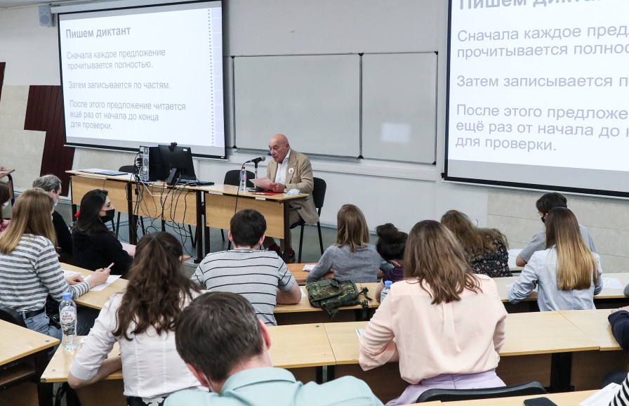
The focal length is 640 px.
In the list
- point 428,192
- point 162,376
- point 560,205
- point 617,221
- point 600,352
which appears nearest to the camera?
point 162,376

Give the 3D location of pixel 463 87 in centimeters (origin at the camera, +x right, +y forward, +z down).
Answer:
(156, 668, -121)

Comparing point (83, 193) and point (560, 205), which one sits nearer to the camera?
point (560, 205)

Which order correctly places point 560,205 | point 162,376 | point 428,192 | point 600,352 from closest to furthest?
point 162,376
point 600,352
point 560,205
point 428,192

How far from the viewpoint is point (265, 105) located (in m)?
8.21

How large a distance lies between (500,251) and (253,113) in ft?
15.9

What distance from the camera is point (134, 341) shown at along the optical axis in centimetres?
253

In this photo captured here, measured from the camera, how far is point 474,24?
649cm

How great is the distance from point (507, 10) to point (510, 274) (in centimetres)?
301

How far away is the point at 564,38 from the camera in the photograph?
236 inches

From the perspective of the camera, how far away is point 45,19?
10428 mm

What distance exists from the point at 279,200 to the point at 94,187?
303 cm

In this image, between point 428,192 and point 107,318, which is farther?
point 428,192

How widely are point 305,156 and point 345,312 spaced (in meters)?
3.16

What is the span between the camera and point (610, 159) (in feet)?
19.4

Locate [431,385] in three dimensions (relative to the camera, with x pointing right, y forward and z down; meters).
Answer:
(0.47, 2.59, 0.74)

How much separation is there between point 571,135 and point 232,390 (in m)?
5.52

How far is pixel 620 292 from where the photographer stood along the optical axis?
403cm

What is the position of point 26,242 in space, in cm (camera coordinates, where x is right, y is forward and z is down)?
(-168, 369, 23)

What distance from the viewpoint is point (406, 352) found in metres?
2.57

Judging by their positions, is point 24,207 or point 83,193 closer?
point 24,207

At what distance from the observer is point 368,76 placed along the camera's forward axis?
7.36m

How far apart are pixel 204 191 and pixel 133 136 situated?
3507 mm
